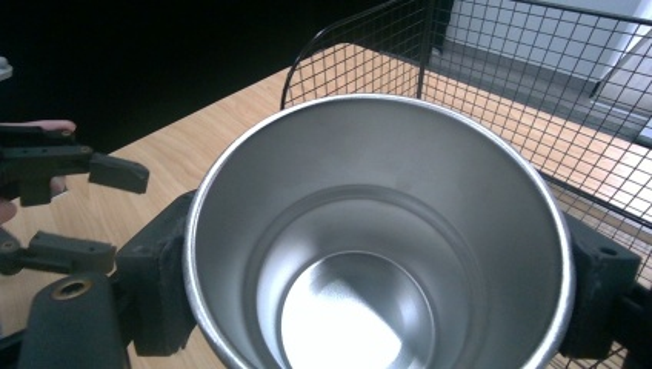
If I'm looking through this camera, how far away is the point at x=369, y=346? A rough figure will do. approximately 4 inches
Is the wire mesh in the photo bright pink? No, the wire mesh is black.
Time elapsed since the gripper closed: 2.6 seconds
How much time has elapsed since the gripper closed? The elapsed time since the gripper closed is 2.6 seconds.
How far away from the viewer does the cup at x=377, y=231 sit? A rough figure will do. approximately 4 inches
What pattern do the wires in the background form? The wires form a grid of small, roughly square openings.
Is the point at x=342, y=211 more distant from the camera than 3 inches? (Y/N) Y
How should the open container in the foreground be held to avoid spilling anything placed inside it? It should be gripped firmly by its sides and kept upright.
